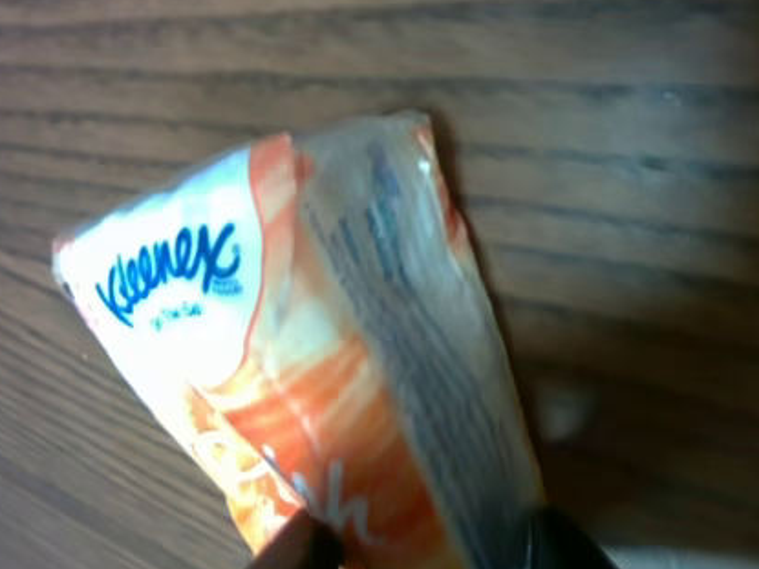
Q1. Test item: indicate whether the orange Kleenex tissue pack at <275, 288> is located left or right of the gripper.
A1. Pretty sure it's left.

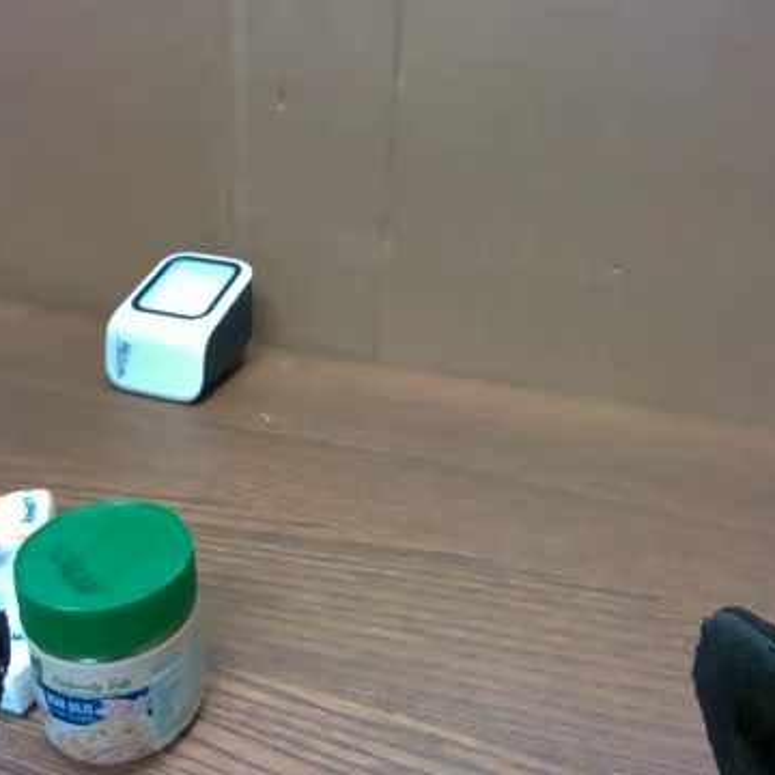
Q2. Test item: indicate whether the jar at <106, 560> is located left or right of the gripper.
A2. Pretty sure it's left.

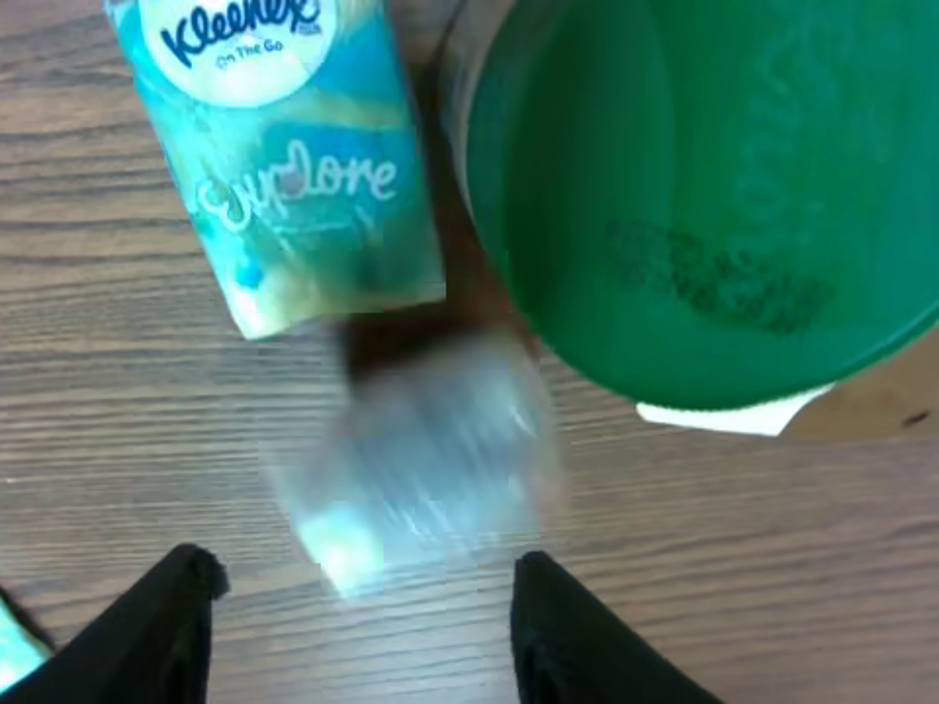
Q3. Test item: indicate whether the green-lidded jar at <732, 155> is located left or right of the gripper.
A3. Pretty sure it's right.

